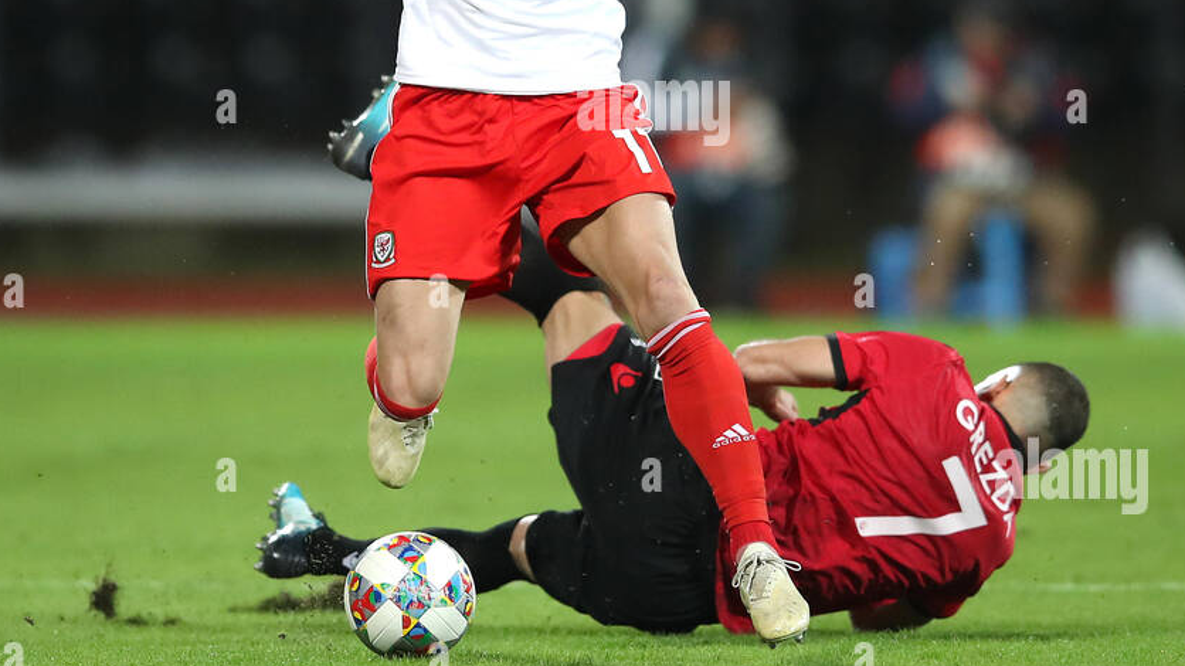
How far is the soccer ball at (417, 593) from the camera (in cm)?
1089.1
